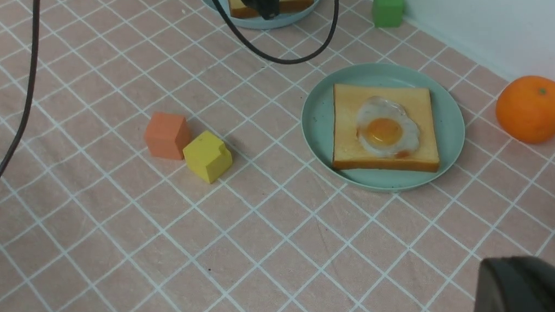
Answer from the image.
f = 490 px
Is the surface at x=390, y=95 less than 300 mm away from where the picture was taken? Answer yes or no. Answer: no
How far into the scene is the surface at x=313, y=210, counting from the camera in mm? Tell me briefly. Answer: Roughly 518 mm from the viewpoint.
Is the surface at x=302, y=4 in excess of 400 mm from the lens? Answer yes or no. Answer: yes
Say the depth of the surface at x=102, y=283. In mm, please. Tell me briefly. Answer: The surface at x=102, y=283 sits about 480 mm away.
Is the surface at x=387, y=245 further away from the camera than the surface at x=134, y=117? Answer yes or no. Answer: no
What distance is the surface at x=535, y=15 from the camera at in mm? Tell me briefly. Answer: Close to 554 mm.
